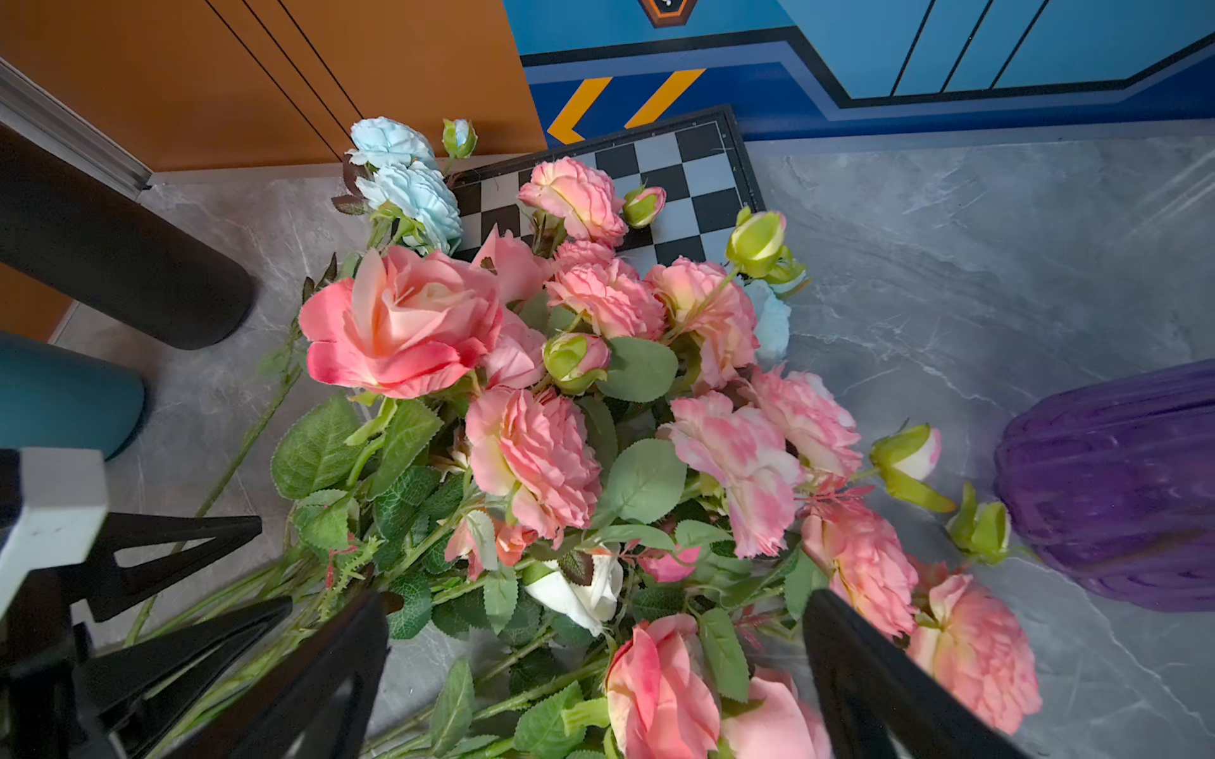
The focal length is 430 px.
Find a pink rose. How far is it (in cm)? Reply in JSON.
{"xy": [402, 325], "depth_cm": 14.6}
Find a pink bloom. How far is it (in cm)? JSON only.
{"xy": [728, 444], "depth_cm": 18.5}
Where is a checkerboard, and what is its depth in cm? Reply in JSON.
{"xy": [685, 154], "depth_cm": 35.9}
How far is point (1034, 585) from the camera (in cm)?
24.4
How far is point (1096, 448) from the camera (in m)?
0.20
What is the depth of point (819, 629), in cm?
9.0
